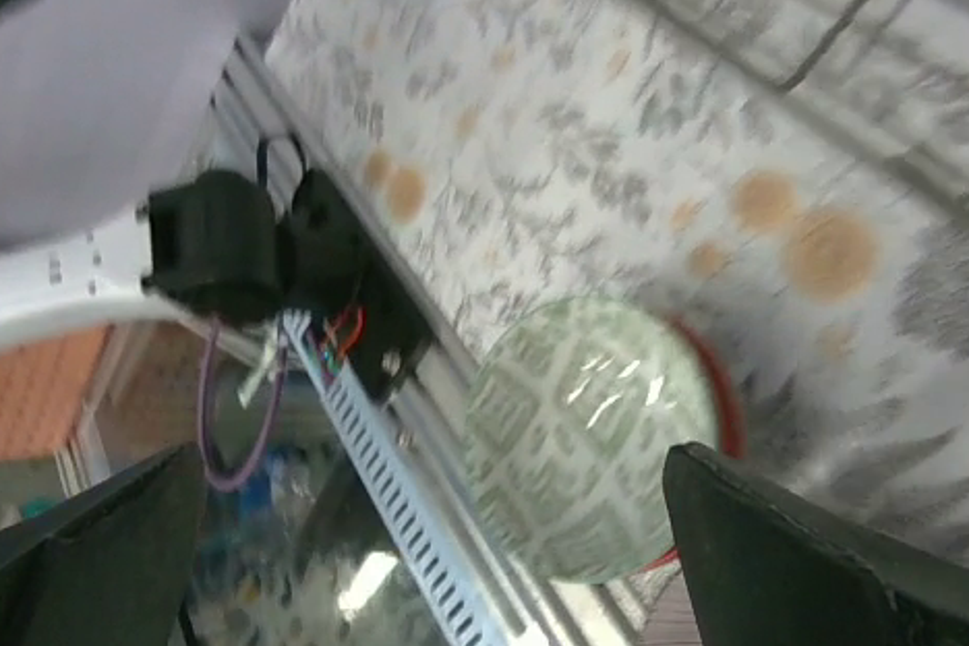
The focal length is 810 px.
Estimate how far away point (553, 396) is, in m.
0.385
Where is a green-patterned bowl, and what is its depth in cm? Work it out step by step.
Position in the image: (591, 388)
Endpoints: (529, 564), (640, 310)
Size in the image = √((640 − 529)² + (564 − 310)²) = 277 px
Real size ≈ 11.8 cm
Depth = focal length × real size / size in the image = 810 × 11.8 / 277 = 34.5 cm
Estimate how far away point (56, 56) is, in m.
0.696
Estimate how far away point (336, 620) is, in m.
0.582
